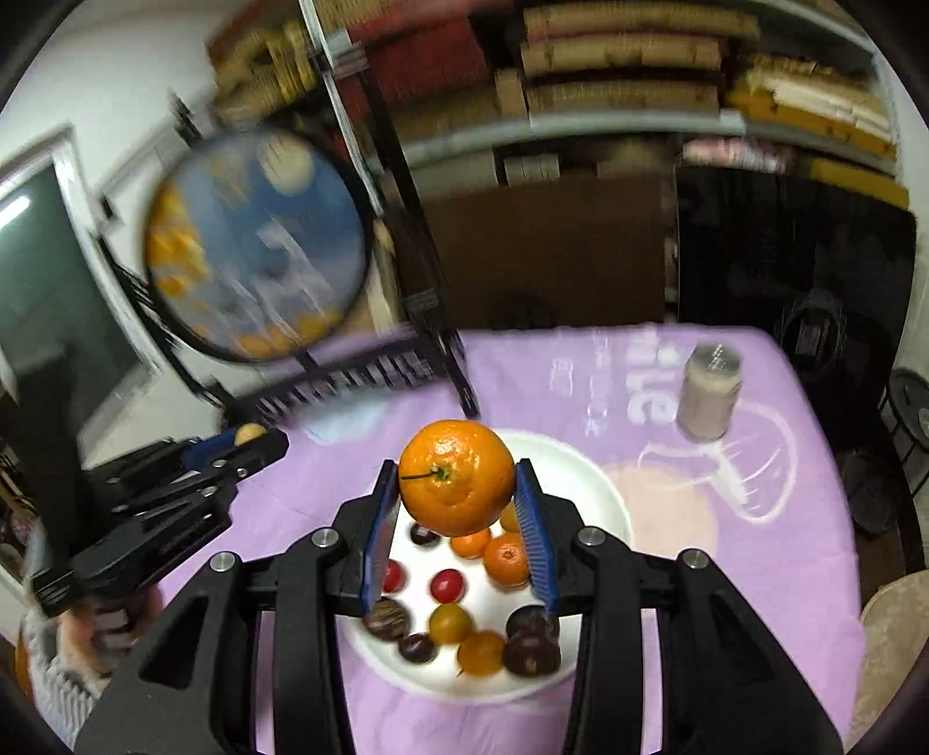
[INFO] point-to-point distance the tomatoes @ (447, 586)–the orange @ (456, 477): 20.0 cm
